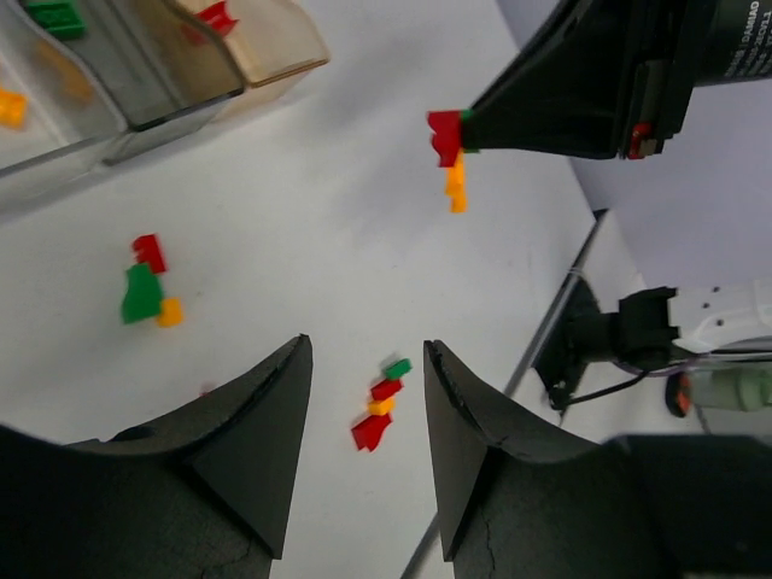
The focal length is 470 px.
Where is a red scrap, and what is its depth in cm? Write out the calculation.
Position in the image: (368, 433)
Endpoints: (357, 445), (388, 413)
Span in pixels = sqrt((388 - 357)**2 + (445 - 413)**2) = 45 px
Actual span ~ 3.5 cm
Distance = focal length * actual span / span in pixels = 470 * 3.5 / 45 = 36.6 cm
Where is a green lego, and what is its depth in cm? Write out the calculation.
Position in the image: (142, 298)
Endpoints: (140, 320), (148, 263)
Span in pixels = sqrt((148 - 140)**2 + (320 - 263)**2) = 58 px
Actual span ~ 3.3 cm
Distance = focal length * actual span / span in pixels = 470 * 3.3 / 58 = 26.7 cm
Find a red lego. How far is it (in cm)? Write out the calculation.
Position in the image: (146, 246)
Endpoints: (142, 236), (154, 273)
Span in pixels = sqrt((154 - 142)**2 + (273 - 236)**2) = 39 px
Actual span ~ 2.4 cm
Distance = focal length * actual span / span in pixels = 470 * 2.4 / 39 = 28.9 cm
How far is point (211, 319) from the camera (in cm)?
31.4
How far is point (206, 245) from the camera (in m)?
0.320
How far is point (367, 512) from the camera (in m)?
0.374
